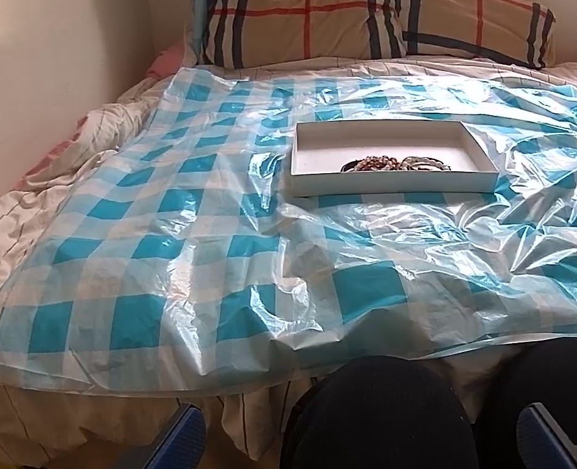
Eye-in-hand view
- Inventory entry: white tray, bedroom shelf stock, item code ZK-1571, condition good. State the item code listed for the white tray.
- ZK-1571
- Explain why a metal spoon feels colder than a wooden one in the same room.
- Metal conducts heat away from your hand faster than wood does.
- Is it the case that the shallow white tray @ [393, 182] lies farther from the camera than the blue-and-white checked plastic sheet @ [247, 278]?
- yes
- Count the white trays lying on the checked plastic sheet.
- Just one
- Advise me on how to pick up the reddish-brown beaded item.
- Grip it gently and lift it slowly so it doesn't snag or pull on the beads.
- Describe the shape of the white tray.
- It is a shallow rectangle with low raised sides.
